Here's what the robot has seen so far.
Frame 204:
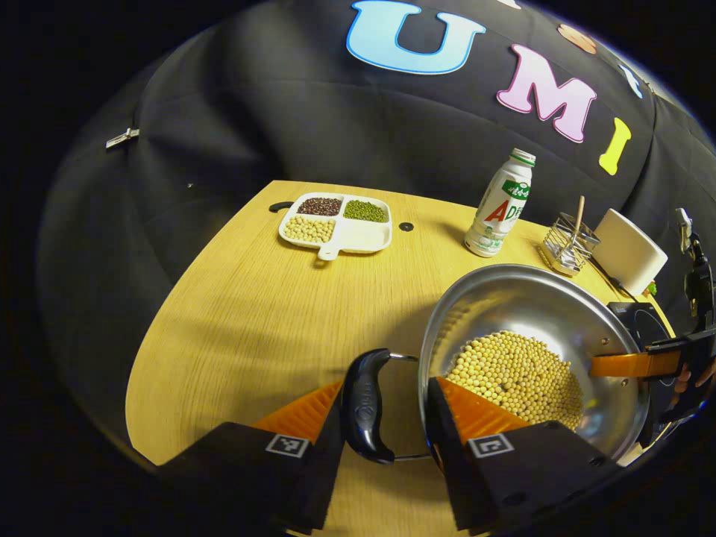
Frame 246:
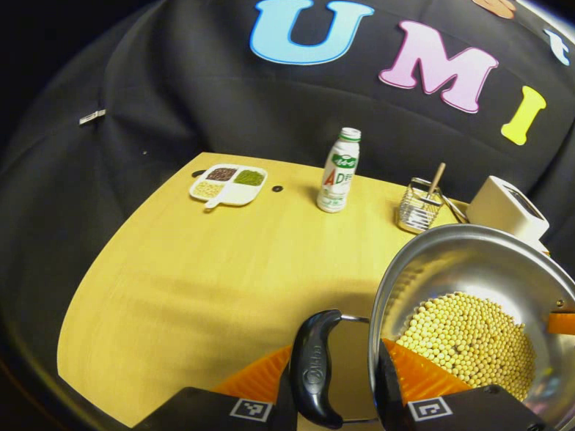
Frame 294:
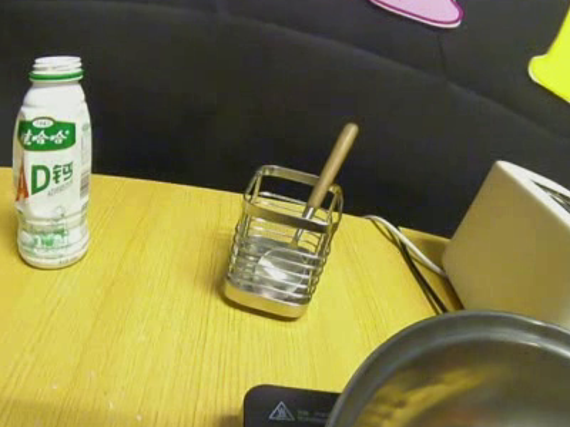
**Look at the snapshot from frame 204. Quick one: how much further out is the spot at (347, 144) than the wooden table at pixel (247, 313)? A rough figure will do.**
Taking the wooden table at pixel (247, 313) as the reference, the spot at (347, 144) is farther away by 250 mm.

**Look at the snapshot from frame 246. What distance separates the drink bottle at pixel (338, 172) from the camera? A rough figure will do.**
The z-distance from the camera to the drink bottle at pixel (338, 172) is 444 mm.

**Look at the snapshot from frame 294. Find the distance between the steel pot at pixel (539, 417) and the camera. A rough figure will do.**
The image puts the steel pot at pixel (539, 417) at a depth of 224 mm.

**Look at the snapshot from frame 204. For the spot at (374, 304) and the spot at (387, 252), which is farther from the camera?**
Between the spot at (374, 304) and the spot at (387, 252), the object deeper in the scene is the spot at (387, 252).

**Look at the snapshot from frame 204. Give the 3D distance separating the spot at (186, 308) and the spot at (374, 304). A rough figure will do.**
The vector from the spot at (186, 308) to the spot at (374, 304) has a length of 205 mm.

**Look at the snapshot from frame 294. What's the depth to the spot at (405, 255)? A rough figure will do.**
In camera coordinates, the spot at (405, 255) has a depth of 550 mm.

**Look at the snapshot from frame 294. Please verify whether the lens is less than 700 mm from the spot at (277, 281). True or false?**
true

